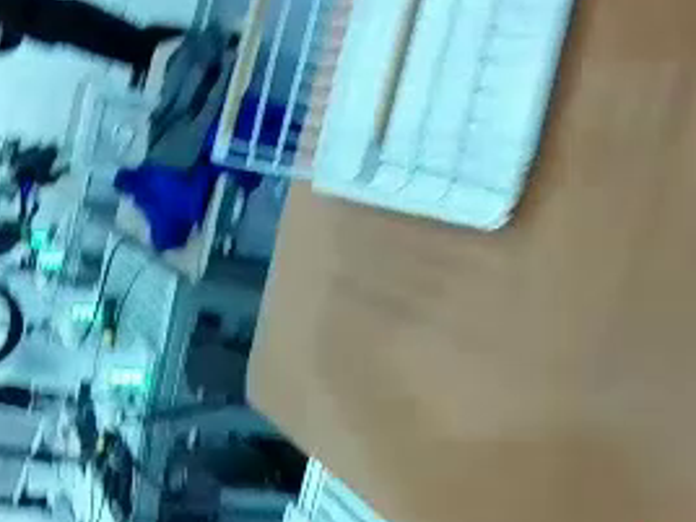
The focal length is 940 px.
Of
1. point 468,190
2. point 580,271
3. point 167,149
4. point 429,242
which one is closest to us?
point 580,271

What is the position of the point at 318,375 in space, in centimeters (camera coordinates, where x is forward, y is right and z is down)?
(105.6, -3.4, 12.9)

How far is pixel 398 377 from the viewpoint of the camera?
0.884 meters

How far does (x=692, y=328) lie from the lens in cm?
55.4

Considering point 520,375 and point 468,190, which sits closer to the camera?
point 520,375

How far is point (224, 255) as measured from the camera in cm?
228.5

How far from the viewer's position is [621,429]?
59.2cm

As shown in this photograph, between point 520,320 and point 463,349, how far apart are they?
0.079m

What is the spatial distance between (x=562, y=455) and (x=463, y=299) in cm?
19.8

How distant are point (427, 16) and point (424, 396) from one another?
331 millimetres

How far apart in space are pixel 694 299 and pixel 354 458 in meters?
0.463

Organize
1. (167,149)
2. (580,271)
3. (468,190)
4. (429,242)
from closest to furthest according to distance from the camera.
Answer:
1. (580,271)
2. (468,190)
3. (429,242)
4. (167,149)

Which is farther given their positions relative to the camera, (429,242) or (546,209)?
(429,242)

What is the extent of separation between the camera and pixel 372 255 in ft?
3.234

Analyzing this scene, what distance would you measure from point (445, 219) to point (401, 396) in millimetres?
169

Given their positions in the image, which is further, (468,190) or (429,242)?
(429,242)

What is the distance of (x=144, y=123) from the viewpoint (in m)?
2.895

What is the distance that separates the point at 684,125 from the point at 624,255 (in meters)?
0.099

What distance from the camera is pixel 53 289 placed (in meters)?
3.187

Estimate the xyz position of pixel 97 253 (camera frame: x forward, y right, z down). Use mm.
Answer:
(3196, -872, -34)

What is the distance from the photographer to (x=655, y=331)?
58.3cm

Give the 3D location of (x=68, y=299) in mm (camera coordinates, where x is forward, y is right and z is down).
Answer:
(3109, -952, 124)

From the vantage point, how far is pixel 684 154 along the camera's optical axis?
0.593 metres
